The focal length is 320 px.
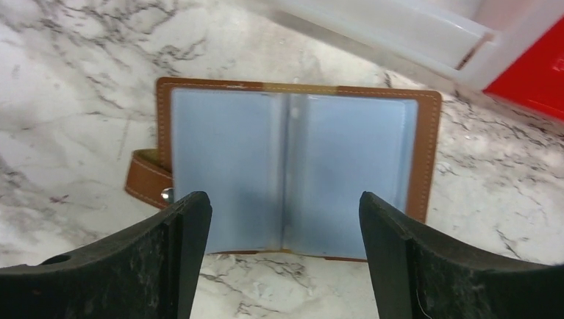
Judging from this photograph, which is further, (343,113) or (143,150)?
(143,150)

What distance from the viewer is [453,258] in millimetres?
70

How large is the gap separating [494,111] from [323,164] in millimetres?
99

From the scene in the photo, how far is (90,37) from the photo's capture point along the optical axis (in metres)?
0.199

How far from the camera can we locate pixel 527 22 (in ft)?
0.369

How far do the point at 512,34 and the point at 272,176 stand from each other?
0.129 meters

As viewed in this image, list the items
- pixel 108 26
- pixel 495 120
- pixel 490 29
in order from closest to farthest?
pixel 490 29 < pixel 495 120 < pixel 108 26

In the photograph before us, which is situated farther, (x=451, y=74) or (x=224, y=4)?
(x=224, y=4)

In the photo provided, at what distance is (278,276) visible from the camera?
209 millimetres

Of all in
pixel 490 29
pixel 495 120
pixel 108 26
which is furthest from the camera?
pixel 108 26

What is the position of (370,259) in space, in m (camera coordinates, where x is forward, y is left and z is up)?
(0.127, -0.036, -0.040)

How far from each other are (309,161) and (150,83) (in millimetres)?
109

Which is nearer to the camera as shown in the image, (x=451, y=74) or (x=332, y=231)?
(x=451, y=74)

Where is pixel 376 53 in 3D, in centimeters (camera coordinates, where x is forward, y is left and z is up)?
(17.5, -5.3, 5.9)

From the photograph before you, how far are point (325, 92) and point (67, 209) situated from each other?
19.2cm

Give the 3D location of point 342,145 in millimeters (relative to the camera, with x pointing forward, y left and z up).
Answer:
(178, -34, 8)

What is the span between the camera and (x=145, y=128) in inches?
8.05

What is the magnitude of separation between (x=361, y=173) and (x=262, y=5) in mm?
110

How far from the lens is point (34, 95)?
0.212 metres

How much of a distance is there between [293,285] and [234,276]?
39 millimetres

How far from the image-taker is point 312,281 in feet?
0.675

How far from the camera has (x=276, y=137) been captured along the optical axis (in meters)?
0.181

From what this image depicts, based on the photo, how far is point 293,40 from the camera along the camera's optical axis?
0.181 m
